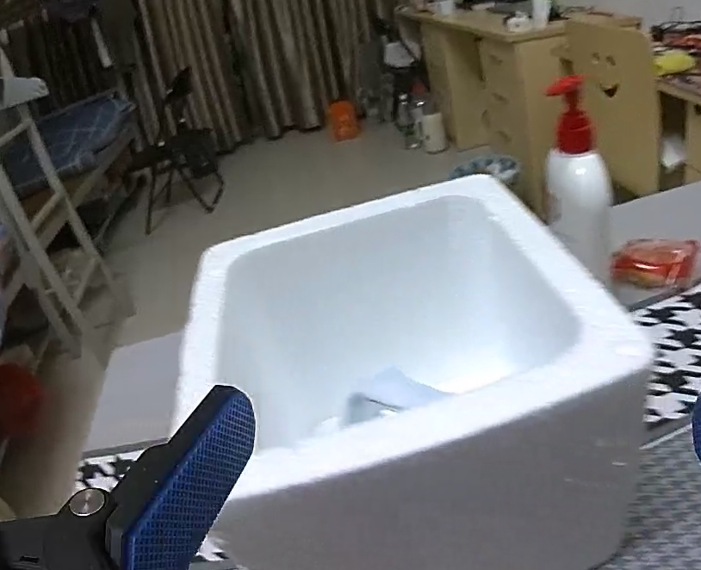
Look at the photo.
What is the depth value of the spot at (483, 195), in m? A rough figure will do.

0.28

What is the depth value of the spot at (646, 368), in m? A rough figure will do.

0.15

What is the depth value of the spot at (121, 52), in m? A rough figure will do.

3.01

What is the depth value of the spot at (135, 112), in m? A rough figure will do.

3.42

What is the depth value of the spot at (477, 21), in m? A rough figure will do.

2.02

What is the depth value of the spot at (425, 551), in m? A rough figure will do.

0.19

